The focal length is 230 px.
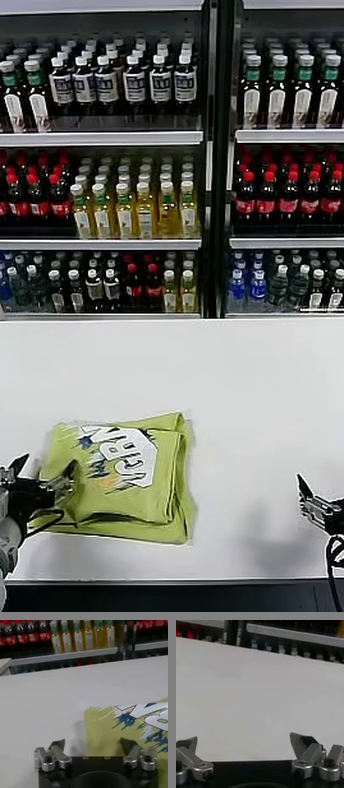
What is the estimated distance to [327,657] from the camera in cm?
130.1

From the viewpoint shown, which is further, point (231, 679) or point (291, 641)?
point (291, 641)

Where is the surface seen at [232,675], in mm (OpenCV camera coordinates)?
(-61, -62, 506)

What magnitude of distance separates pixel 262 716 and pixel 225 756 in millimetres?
113

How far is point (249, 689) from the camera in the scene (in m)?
0.472

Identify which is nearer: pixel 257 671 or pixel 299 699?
pixel 299 699

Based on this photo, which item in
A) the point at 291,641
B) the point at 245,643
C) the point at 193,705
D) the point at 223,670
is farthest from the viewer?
the point at 291,641

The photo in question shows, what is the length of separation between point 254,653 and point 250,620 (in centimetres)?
52.8

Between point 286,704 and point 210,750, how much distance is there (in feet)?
0.616

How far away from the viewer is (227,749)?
0.333m

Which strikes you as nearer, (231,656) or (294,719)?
(294,719)

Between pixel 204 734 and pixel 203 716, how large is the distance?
0.140 feet

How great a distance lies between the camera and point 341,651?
1343 mm

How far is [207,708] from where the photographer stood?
1.314 ft

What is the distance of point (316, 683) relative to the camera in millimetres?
545

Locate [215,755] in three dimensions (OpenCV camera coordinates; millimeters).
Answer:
(-61, 70, 320)

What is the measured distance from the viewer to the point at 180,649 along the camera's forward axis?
1.863 ft

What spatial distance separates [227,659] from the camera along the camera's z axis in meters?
0.568

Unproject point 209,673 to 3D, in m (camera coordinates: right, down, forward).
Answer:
(-0.111, -0.066, 0.498)

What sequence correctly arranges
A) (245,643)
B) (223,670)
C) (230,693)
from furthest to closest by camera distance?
(245,643) → (223,670) → (230,693)

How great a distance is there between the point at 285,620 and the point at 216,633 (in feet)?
1.387

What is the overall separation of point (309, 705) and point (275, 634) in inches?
28.30

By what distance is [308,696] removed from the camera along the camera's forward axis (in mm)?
491
